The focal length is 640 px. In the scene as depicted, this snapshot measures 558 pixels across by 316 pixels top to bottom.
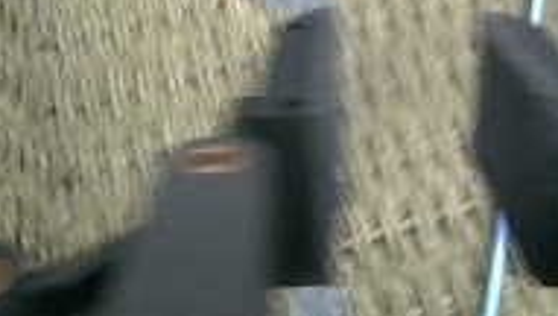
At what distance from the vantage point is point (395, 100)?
278 mm

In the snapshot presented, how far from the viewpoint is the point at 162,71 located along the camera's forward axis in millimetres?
303

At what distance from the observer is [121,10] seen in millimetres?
316

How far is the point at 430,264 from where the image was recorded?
0.257 metres

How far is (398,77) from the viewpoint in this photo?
0.281m

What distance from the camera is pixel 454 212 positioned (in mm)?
262

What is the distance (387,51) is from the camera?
11.22 inches

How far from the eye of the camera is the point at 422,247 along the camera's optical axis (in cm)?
26.0

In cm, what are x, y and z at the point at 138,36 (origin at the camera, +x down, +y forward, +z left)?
(-5.8, 31.0, 6.5)

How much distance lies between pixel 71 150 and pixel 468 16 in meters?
0.190

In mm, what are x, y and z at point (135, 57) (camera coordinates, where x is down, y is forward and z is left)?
(-48, 307, 65)

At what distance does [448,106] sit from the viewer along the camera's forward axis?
275 mm

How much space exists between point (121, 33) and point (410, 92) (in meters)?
0.140

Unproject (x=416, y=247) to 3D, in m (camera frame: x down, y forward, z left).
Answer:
(0.037, 0.260, -0.057)
